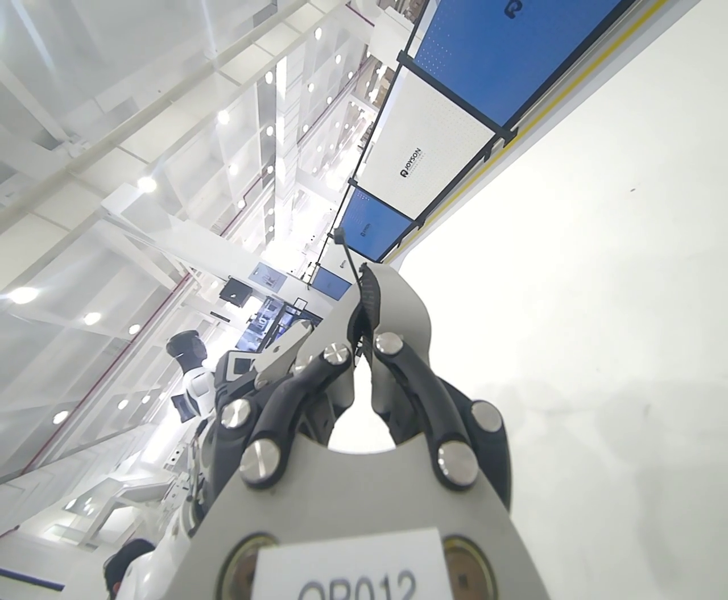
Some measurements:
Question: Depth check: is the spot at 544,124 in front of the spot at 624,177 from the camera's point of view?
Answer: No

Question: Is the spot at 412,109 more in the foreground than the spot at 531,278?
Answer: No

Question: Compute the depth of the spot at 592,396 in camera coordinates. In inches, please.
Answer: 6.6in

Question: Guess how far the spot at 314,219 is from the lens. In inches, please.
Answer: 258.5in

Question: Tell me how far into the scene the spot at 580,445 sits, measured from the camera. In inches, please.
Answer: 6.3in

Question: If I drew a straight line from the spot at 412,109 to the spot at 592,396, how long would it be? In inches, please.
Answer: 101.2in

